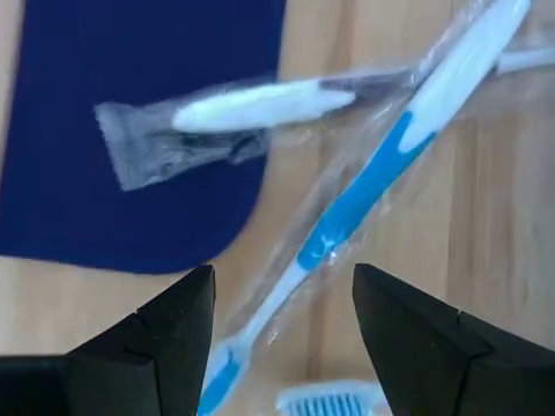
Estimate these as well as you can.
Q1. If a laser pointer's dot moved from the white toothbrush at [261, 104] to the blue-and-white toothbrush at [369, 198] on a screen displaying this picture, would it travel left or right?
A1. right

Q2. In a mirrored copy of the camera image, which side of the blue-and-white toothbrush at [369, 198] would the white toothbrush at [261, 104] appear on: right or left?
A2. right

